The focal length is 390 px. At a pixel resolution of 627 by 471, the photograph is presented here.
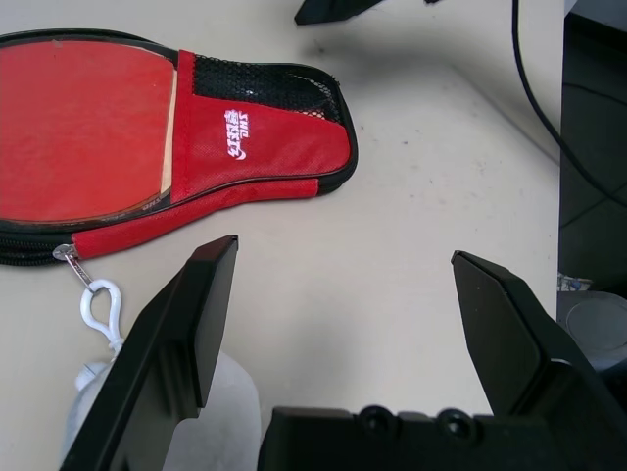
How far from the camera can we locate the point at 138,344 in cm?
7.6

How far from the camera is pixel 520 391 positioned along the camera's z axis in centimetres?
8.4

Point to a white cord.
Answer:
[99, 309]

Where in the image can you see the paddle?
(83,137)

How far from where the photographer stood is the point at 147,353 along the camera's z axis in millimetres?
74

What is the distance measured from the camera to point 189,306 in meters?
0.086

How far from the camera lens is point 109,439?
0.059 m

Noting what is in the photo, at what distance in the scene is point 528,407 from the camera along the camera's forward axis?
84 millimetres
